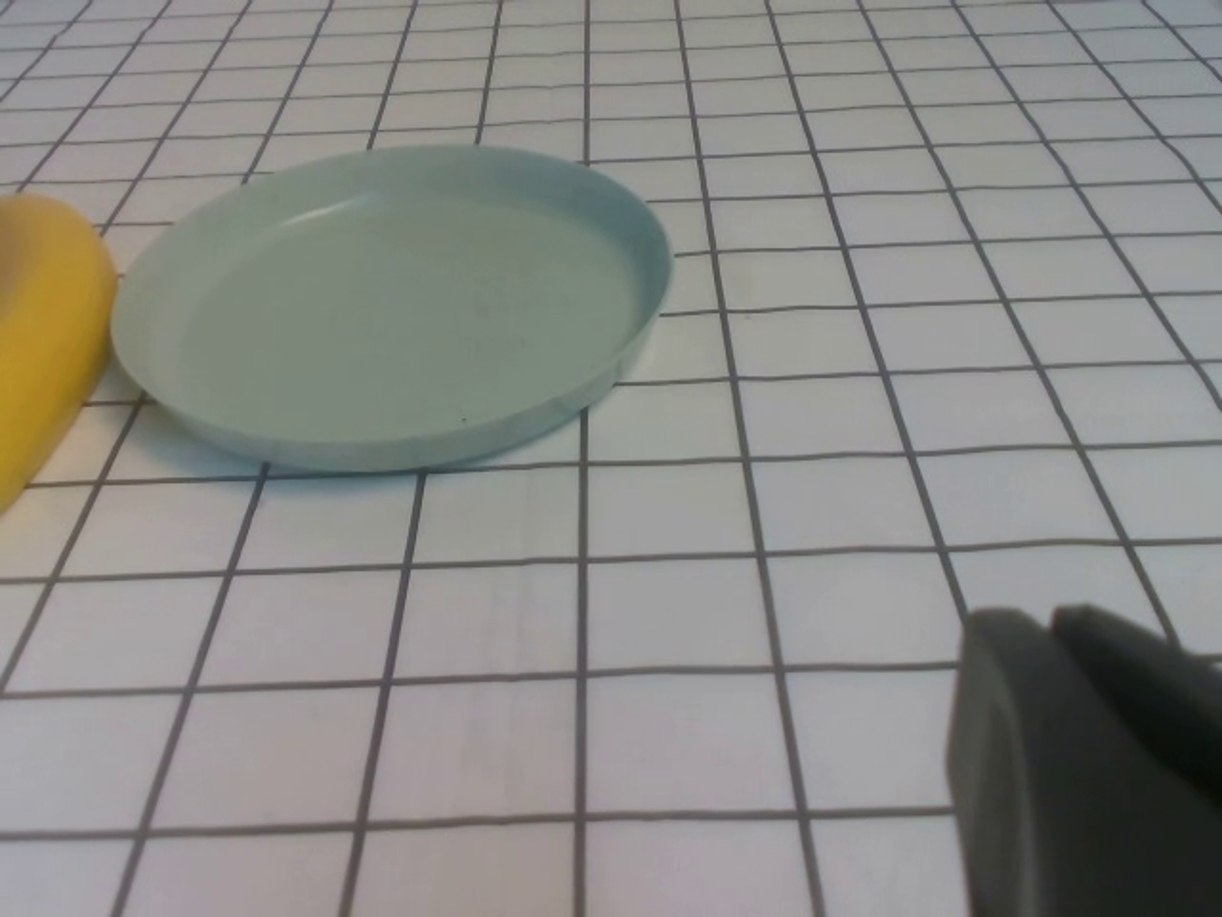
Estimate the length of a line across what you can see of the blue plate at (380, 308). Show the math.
Real size ≈ 19.1 cm
Edges: (111, 323), (664, 296)
Size in the image = √((664 − 111)² + (323 − 296)²) = 554 px
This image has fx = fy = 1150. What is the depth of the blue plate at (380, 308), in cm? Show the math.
Depth = focal length × real size ÷ size in the image = 1150 × 19.1 ÷ 554 = 39.6 cm
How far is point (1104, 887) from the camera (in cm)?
6.7
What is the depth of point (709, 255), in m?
0.458
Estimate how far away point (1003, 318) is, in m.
0.413
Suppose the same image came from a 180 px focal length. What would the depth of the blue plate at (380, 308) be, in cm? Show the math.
Depth = focal length × real size ÷ size in the image = 180 × 19.1 ÷ 554 = 6.2 cm
